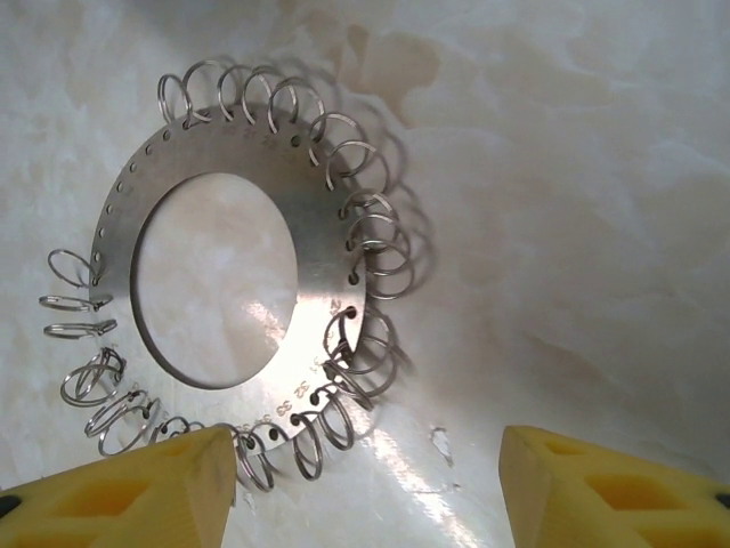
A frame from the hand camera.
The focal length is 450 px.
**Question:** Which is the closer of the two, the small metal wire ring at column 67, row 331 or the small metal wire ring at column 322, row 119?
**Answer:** The small metal wire ring at column 322, row 119

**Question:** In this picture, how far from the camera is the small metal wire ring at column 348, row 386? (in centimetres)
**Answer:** 15.1 cm

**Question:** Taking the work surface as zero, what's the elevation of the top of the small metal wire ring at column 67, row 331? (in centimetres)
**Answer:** 1.9 cm

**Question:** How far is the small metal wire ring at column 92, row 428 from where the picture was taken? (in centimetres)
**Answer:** 20.8 cm

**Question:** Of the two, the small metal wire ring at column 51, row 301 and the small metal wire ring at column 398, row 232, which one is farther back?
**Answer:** The small metal wire ring at column 51, row 301

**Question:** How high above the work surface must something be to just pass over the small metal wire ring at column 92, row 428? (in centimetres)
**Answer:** 2.0 cm

